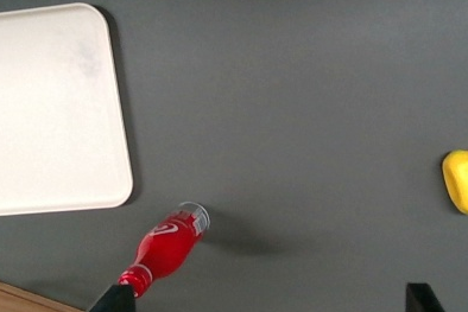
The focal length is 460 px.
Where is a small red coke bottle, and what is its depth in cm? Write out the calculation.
Pixel: (168, 242)
Edges: (146, 234), (182, 262)
Size in pixels = sqrt((182 - 146)**2 + (262 - 234)**2) = 46 px
True size ~ 5.0 cm
Distance = focal length * true size / size in pixels = 460 * 5.0 / 46 = 50.0 cm
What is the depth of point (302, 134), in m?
0.581
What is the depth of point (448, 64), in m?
0.556
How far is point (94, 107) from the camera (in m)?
0.596
